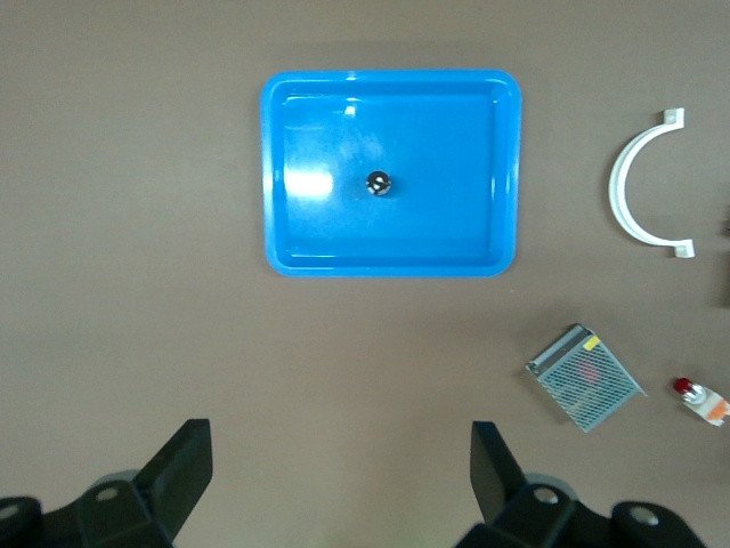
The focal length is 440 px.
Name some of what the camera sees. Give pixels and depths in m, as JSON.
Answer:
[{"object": "blue tray", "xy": [391, 234], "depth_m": 0.618}]

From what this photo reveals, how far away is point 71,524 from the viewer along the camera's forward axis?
0.328 ft

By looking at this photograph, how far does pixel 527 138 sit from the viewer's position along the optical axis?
0.597m

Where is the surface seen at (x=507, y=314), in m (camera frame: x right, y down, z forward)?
(0.198, 0.051, 0.634)

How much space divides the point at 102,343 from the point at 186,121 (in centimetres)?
34.5

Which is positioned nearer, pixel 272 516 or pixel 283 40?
pixel 283 40

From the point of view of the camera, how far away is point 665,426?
25.85 inches

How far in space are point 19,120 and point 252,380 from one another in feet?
1.579

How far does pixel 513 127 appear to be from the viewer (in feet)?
1.865

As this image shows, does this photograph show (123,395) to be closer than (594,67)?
No

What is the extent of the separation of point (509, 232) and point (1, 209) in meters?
0.707

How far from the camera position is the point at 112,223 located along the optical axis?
2.037ft

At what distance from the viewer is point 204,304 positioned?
637mm

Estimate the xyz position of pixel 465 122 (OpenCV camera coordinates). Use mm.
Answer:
(131, -210, 593)

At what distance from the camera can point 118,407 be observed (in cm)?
66.3

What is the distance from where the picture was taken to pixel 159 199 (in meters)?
0.615

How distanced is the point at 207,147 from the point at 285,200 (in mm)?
129

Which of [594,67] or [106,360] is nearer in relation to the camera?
[594,67]
